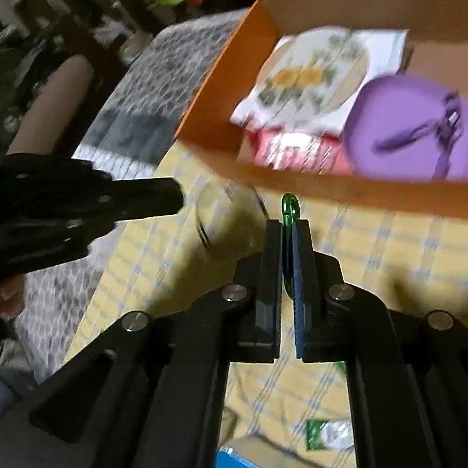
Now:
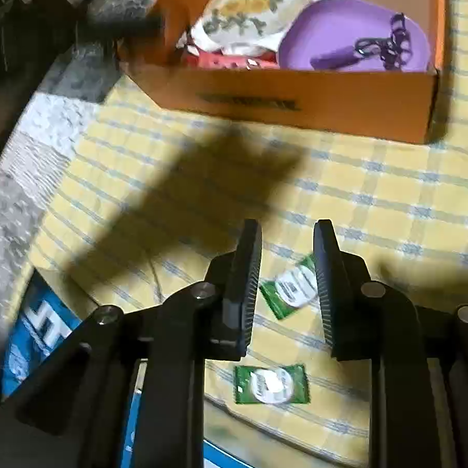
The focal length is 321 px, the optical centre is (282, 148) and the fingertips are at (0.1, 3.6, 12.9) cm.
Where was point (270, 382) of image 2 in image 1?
[339, 431]
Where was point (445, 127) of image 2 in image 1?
out of view
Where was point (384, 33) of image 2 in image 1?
[438, 113]
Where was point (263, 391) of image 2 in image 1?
[331, 439]
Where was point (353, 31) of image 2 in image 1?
[409, 112]
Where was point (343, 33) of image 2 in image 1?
[399, 114]
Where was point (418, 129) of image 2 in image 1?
out of view
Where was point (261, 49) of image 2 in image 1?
[322, 129]
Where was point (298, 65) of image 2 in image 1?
[360, 149]
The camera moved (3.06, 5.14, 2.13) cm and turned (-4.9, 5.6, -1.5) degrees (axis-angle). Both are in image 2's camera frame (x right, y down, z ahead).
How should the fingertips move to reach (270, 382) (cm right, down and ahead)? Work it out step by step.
Match in image 1: (339, 431)
Lens distortion: too large to triangulate
Estimated depth ≈ 19.0 cm
Right of the camera ≈ -0.9 cm
Down from the camera ≈ 17.2 cm
From the fingertips = (right, down, depth) − fingertips = (-0.9, 17.2, 19.0) − (0.1, 3.6, 12.9) = (-1.0, 13.6, 6.1) cm
Between the fingers? no
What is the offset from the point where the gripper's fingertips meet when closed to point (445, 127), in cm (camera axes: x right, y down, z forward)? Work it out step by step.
Match in image 1: out of view, so can't triangulate
Estimated depth ≈ 24.6 cm
Right of the camera ≈ 13.8 cm
Down from the camera ≈ -1.8 cm
From the fingertips = (right, down, depth) − fingertips = (13.8, -1.8, 24.6) − (0.1, 3.6, 12.9) = (13.7, -5.4, 11.7) cm
Between the fingers? no
